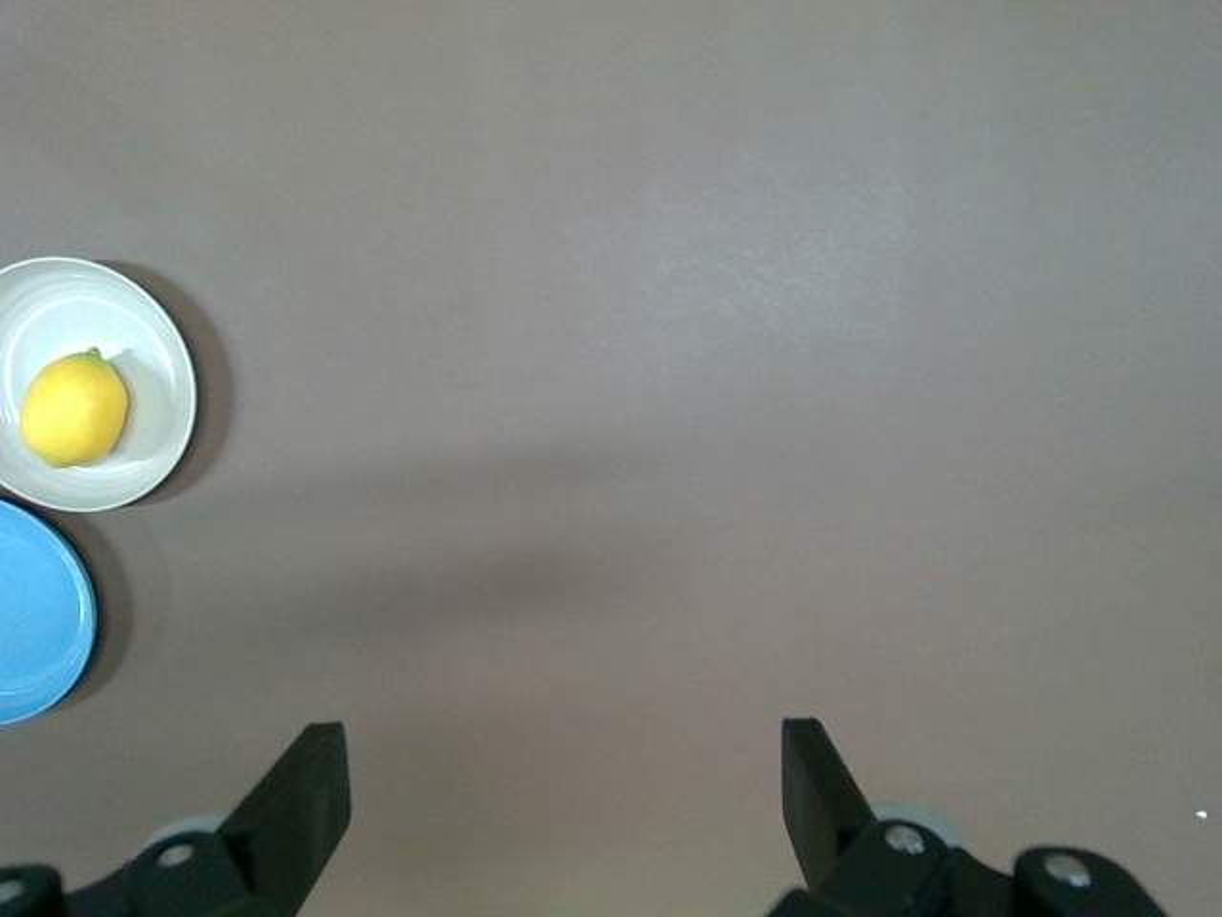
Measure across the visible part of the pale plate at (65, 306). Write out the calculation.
Actual span ≈ 19.0 cm
Edges: (98, 264), (98, 509)
Span in the image = 509 - 264 = 245 px
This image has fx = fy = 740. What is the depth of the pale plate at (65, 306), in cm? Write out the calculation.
Depth = focal length * actual span / span in the image = 740 * 19.0 / 245 = 57.4 cm
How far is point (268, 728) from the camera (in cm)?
62.6
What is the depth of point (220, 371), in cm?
58.7
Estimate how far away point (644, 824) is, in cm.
62.9
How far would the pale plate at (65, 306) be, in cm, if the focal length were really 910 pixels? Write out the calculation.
Depth = focal length * actual span / span in the image = 910 * 19.0 / 245 = 70.6 cm
